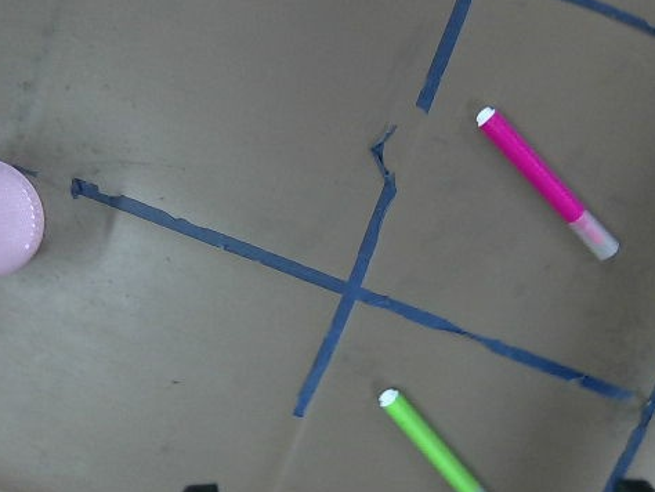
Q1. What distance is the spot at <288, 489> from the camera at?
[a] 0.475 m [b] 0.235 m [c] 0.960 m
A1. a

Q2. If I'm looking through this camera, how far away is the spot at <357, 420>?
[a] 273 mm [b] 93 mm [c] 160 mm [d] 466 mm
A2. d

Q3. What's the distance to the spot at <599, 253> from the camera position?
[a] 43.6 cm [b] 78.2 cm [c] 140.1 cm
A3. a

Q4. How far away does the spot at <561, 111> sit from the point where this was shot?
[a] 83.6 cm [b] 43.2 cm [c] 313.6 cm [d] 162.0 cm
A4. b

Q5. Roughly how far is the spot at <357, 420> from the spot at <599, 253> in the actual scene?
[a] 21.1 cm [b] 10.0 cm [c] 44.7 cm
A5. a

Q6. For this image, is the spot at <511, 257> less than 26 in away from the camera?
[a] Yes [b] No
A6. a

